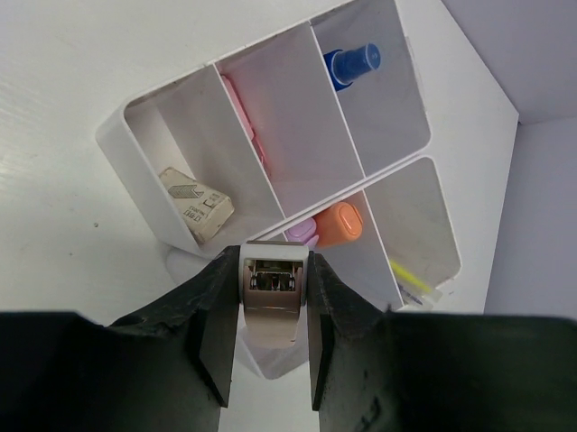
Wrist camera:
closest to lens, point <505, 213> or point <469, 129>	point <469, 129>
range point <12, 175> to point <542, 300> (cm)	70.4
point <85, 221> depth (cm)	22.1
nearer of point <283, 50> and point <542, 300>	point <283, 50>
